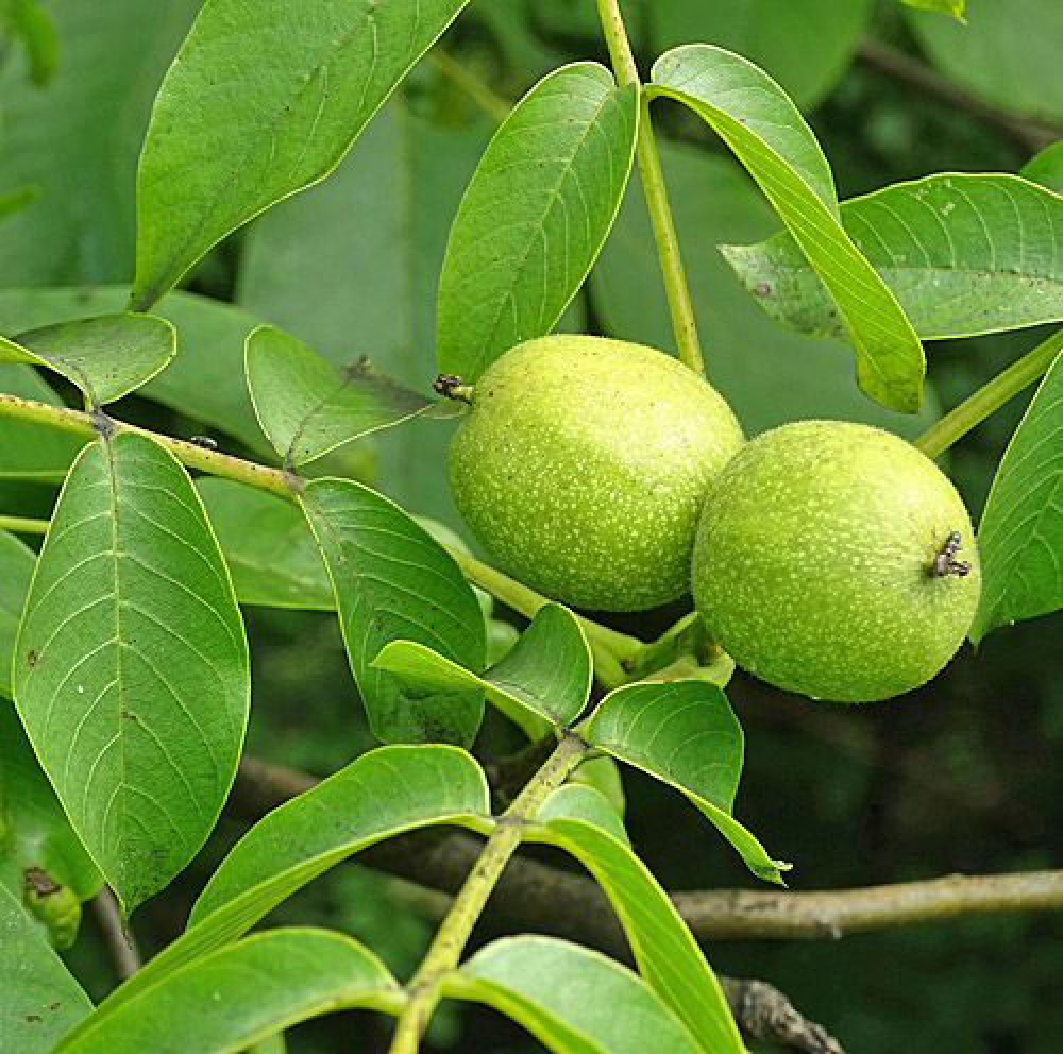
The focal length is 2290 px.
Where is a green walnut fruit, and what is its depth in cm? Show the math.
Position in the image: (589, 468)
Edges: (519, 345), (668, 600)
Apparent size = √((668 − 519)² + (600 − 345)²) = 295 px
Real size ≈ 4.6 cm
Depth = focal length × real size / apparent size = 2290 × 4.6 / 295 = 35.7 cm
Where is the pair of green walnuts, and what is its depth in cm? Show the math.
Position in the image: (717, 515)
Edges: (466, 417), (972, 617)
Apparent size = √((972 − 466)² + (617 − 417)²) = 544 px
Real size ≈ 8.3 cm
Depth = focal length × real size / apparent size = 2290 × 8.3 / 544 = 34.9 cm
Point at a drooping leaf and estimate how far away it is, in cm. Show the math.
Position in the image: (135, 666)
Edges: (122, 432), (143, 899)
Apparent size = √((143 − 122)² + (899 − 432)²) = 467 px
Real size ≈ 6.6 cm
Depth = focal length × real size / apparent size = 2290 × 6.6 / 467 = 32.4 cm
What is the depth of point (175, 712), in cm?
32.4
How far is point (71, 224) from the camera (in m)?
0.516
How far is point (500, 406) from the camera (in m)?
0.358
